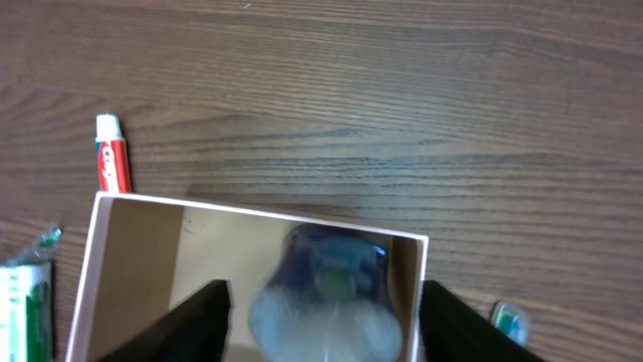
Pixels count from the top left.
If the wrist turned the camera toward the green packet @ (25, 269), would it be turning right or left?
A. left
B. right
A.
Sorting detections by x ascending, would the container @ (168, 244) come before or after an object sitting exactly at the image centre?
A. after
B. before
B.
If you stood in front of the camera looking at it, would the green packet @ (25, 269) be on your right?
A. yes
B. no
A.
